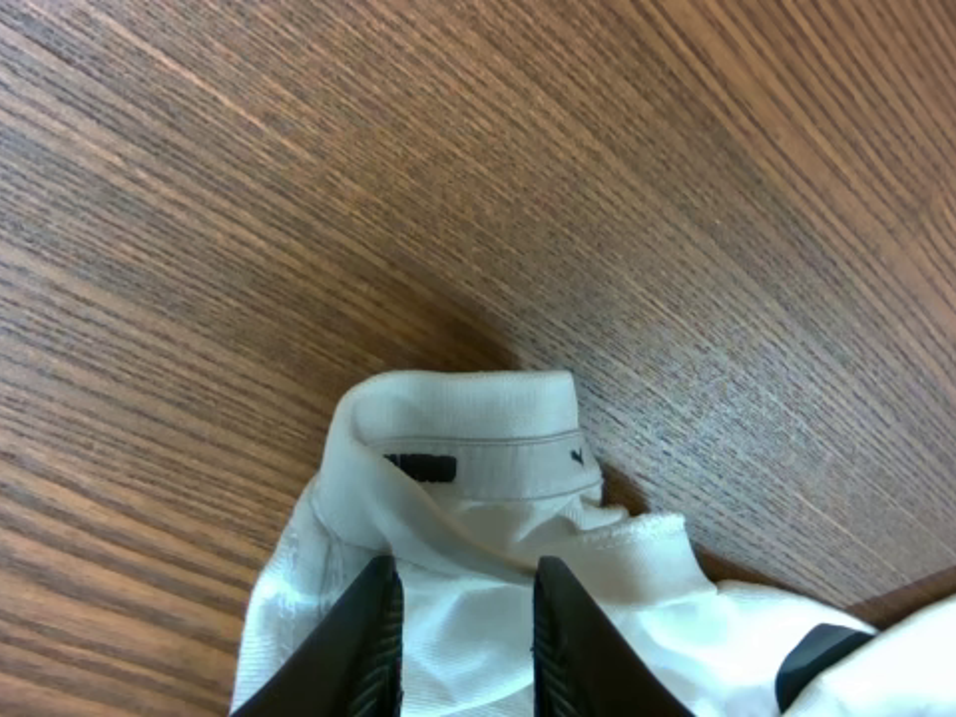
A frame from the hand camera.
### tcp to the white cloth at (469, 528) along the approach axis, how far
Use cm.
2.3

